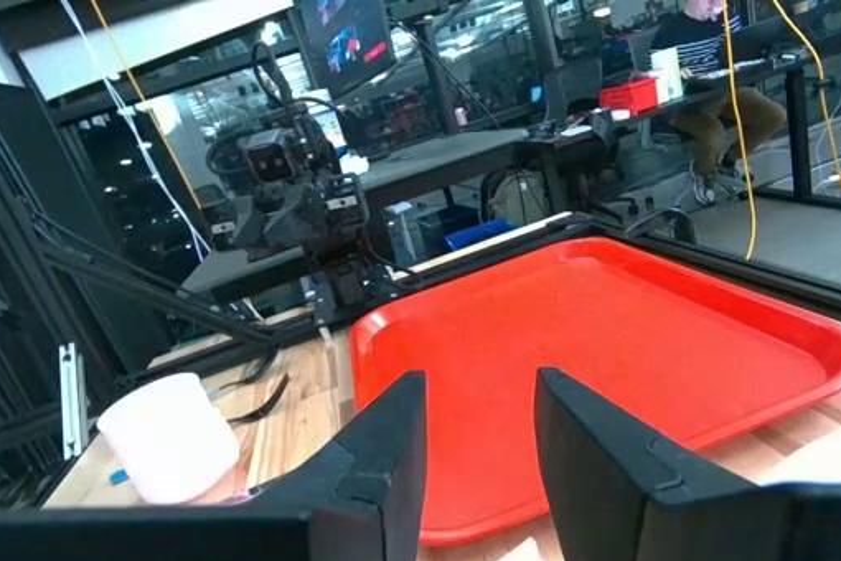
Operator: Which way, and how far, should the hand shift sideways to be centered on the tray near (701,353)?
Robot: 20.7 cm right.
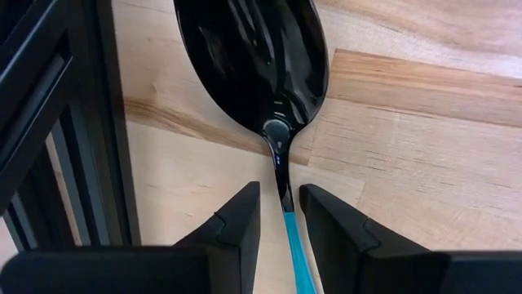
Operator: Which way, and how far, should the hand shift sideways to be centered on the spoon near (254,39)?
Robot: 1.2 cm left.
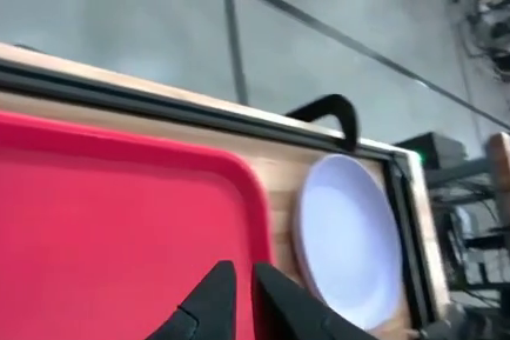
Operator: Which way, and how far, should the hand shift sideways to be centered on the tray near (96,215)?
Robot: 11.8 cm left.
